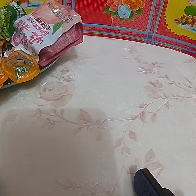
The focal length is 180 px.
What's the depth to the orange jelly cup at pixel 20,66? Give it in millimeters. 144 millimeters
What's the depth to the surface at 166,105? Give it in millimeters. 174 millimeters
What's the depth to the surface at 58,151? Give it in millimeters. 122 millimeters
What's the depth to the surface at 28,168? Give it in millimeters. 108 millimeters
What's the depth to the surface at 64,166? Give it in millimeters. 114 millimeters
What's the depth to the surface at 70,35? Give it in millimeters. 165 millimeters
